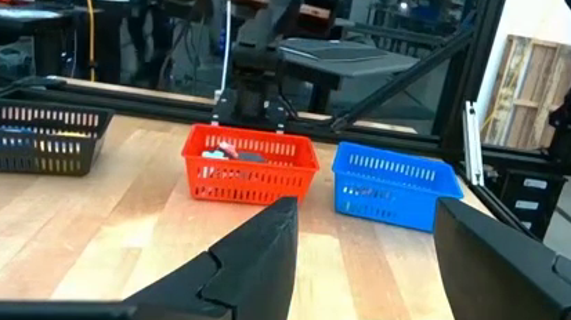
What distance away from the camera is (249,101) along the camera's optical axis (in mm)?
742

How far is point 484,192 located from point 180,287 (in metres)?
0.681

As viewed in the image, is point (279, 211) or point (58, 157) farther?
point (58, 157)

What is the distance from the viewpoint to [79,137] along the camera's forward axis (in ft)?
1.682

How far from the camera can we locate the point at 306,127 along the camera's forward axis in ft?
2.556

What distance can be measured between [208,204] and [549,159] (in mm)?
665

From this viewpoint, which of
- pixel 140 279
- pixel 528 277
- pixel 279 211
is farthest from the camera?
pixel 140 279

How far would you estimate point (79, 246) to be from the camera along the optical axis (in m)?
0.415

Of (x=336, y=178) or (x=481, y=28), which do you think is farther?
(x=481, y=28)

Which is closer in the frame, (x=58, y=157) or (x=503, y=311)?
(x=503, y=311)

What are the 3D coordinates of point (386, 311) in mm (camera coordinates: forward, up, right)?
(387, -131, 88)

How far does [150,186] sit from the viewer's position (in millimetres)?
536

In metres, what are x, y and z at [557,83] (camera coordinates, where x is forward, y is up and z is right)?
(3.185, 0.579, 2.063)

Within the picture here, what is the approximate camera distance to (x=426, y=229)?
1.712 feet

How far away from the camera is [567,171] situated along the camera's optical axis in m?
0.804

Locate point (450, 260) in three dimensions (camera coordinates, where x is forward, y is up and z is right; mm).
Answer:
(92, -21, 35)

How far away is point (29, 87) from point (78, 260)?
47.3cm

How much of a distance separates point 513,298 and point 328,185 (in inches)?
21.51

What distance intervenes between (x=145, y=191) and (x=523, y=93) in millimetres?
3367

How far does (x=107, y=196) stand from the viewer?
50.2cm

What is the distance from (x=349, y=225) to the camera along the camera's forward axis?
0.517 metres

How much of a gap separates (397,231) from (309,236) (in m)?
0.114

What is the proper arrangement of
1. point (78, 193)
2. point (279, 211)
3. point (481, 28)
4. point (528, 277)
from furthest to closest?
point (481, 28)
point (78, 193)
point (279, 211)
point (528, 277)
